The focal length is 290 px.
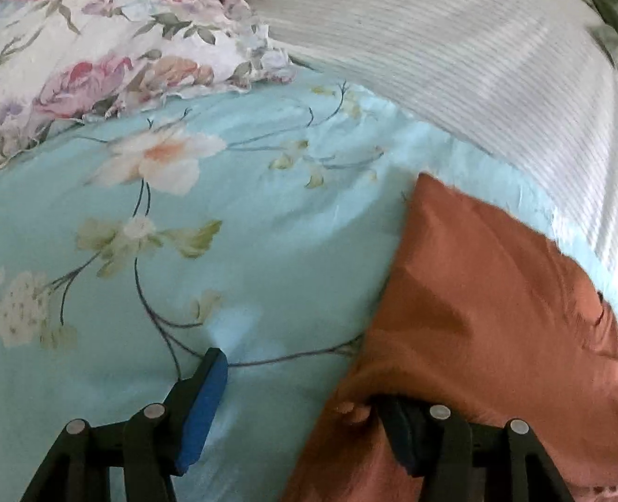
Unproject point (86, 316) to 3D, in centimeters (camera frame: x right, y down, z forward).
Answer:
(-10.3, 2.8, 10.3)

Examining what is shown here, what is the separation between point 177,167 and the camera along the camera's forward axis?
18.7 cm

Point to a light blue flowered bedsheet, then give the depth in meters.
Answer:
(138,270), 0.128 meters

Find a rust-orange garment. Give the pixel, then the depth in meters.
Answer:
[490, 303], 0.163 meters

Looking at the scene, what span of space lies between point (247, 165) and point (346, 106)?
0.165 meters

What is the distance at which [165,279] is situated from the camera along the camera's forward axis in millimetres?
130

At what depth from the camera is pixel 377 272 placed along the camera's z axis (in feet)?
0.552

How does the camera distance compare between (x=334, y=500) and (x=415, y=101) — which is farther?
(x=415, y=101)

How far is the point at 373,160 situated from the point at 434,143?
120 mm

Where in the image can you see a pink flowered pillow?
(92, 59)

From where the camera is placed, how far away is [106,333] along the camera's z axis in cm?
10.2

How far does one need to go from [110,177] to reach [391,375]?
0.208m

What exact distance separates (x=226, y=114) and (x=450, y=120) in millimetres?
287

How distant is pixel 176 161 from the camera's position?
19.2 centimetres

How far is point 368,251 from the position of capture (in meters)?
0.177

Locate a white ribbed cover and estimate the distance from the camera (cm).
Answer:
(466, 82), 28.8 cm

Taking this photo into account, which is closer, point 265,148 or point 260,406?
point 260,406

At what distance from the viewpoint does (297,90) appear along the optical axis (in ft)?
0.986

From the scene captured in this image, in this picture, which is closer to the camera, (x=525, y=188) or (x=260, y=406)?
(x=260, y=406)

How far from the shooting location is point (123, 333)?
10.5 centimetres

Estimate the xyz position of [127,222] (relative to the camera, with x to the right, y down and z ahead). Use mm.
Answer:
(-106, -19, 145)
